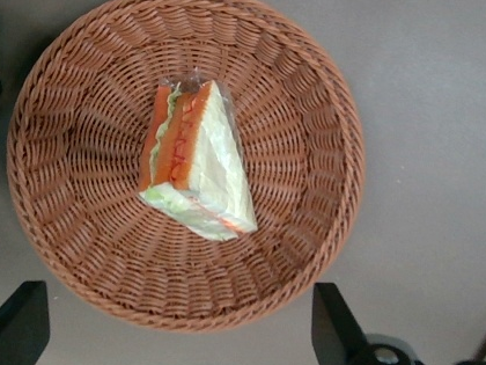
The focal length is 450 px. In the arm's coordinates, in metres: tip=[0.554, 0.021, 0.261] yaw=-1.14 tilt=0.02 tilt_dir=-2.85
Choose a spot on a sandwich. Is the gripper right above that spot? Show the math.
Sandwich: at (190, 166)
Going straight down, the gripper lands at: (197, 189)
Gap right in the picture ≈ -0.004 m
Gap up in the picture ≈ 0.014 m
Picture right, in the arm's axes = (cos(yaw), sin(yaw)) = (cos(-1.14), sin(-1.14)) = (0.418, -0.909)
Picture up, in the arm's axes = (-sin(yaw), cos(yaw)) = (0.909, 0.418)
Move = gap right × picture right + gap up × picture up = -0.004 × (0.418, -0.909) + 0.014 × (0.909, 0.418) = (0.011, 0.009) m
Target = tip + move = (0.554, 0.021) + (0.011, 0.009) = (0.565, 0.030) m
Length of the move = √(0.011² + 0.009²) = 0.014 m
Lined up (within 0.02 m)? 0.014 < 0.02, so yes
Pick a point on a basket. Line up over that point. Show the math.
Basket: at (307, 92)
Going straight down, the gripper lands at: (197, 189)
Gap right in the picture ≈ 0.088 m
Gap up in the picture ≈ 0.054 m
Picture right, in the arm's axes = (cos(yaw), sin(yaw)) = (cos(-1.14), sin(-1.14)) = (0.418, -0.909)
Picture up, in the arm's axes = (-sin(yaw), cos(yaw)) = (0.909, 0.418)
Move = gap right × picture right + gap up × picture up = 0.088 × (0.418, -0.909) + 0.054 × (0.909, 0.418) = (0.086, -0.057) m
Target = tip + move = (0.554, 0.021) + (0.086, -0.057) = (0.640, -0.036) m
Length of the move = √(0.086² + (-0.057)²) = 0.103 m
Lined up to begin with (within 0.02 m)? 0.103 ≥ 0.02, so no
